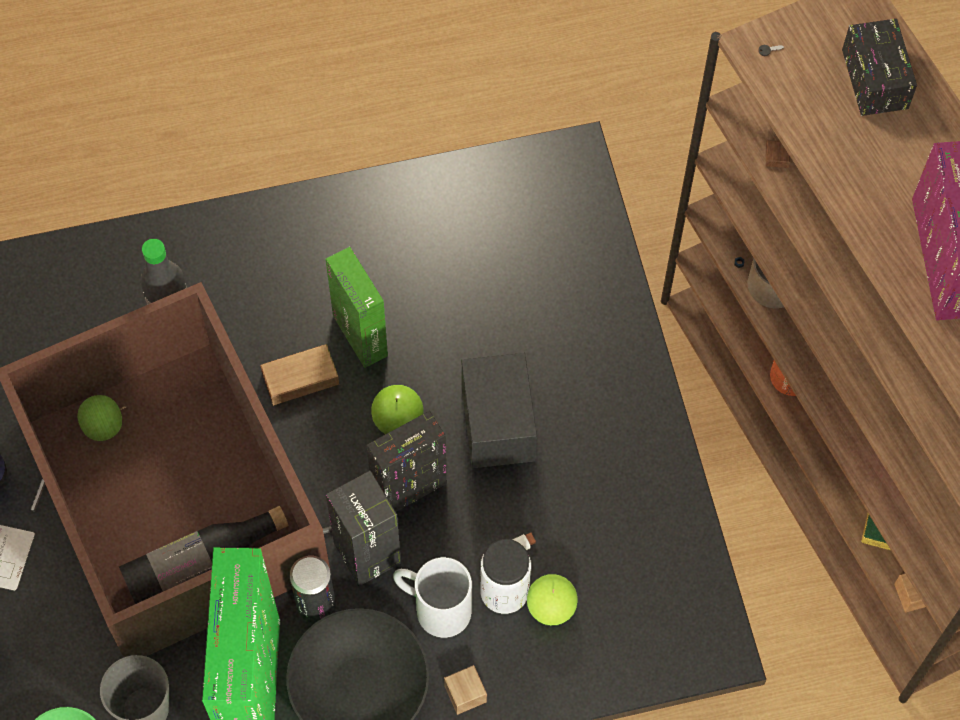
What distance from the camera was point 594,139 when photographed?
10.448ft

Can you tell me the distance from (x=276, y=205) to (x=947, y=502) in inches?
43.79

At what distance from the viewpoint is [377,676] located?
9.289 feet

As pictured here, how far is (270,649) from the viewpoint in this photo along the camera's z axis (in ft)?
8.995

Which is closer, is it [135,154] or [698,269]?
[698,269]

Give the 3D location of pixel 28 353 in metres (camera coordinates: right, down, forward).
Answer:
(-0.648, -0.009, 3.031)

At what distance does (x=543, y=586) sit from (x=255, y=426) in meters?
0.452

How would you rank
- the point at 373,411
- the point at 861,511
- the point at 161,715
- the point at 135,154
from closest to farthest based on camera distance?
the point at 161,715 → the point at 373,411 → the point at 861,511 → the point at 135,154

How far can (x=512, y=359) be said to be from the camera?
292.8cm

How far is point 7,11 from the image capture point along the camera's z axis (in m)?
4.222

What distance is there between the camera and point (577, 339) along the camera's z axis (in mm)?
3046

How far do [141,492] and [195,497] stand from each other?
76 mm

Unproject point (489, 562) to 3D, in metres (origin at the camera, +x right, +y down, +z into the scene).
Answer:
(0.012, 0.265, 2.766)

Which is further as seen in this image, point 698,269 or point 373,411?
point 698,269

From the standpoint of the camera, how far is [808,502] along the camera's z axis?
3783 mm

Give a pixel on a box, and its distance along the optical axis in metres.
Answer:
(241, 638), 2.549 metres

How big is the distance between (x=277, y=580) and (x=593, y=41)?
1730 mm

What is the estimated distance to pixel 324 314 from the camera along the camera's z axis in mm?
3060
